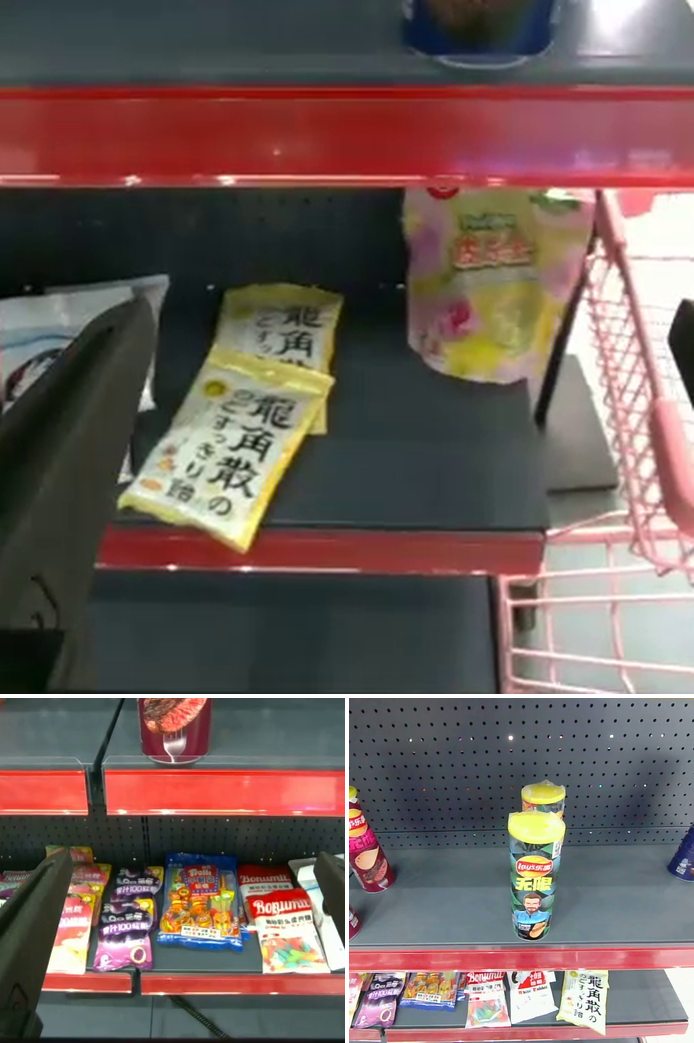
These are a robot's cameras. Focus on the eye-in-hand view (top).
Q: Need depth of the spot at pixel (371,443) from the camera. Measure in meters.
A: around 0.683 meters
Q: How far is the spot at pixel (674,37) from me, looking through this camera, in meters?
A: around 0.281 meters
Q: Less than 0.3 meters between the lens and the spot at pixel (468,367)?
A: no
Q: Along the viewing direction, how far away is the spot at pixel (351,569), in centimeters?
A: around 62.9 centimeters
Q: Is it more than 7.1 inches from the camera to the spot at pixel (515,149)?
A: yes
